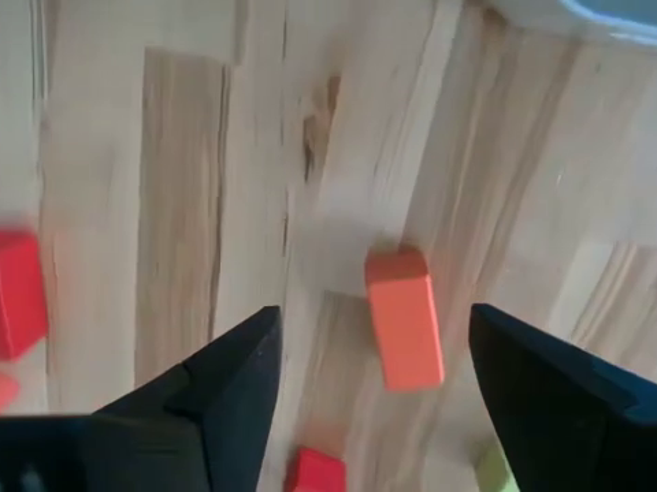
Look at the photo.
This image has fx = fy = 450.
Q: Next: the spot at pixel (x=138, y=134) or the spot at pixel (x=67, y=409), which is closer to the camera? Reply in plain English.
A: Weighing the spot at pixel (x=138, y=134) against the spot at pixel (x=67, y=409) for camera distance, the nearer is the spot at pixel (x=138, y=134).
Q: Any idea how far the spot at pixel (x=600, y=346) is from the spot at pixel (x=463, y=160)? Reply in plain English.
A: A string stretched from the spot at pixel (x=600, y=346) to the spot at pixel (x=463, y=160) would measure 13.3 cm.
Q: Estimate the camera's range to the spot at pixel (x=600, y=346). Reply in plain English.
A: The distance between the camera and the spot at pixel (x=600, y=346) comes out to 24.0 cm.
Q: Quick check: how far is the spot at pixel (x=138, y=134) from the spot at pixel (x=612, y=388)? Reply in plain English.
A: The segment joining the spot at pixel (x=138, y=134) and the spot at pixel (x=612, y=388) has a length of 21.2 cm.
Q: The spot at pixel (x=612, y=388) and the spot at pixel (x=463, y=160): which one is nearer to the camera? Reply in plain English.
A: In the depth comparison of the spot at pixel (x=612, y=388) and the spot at pixel (x=463, y=160), the closer one is the spot at pixel (x=612, y=388).
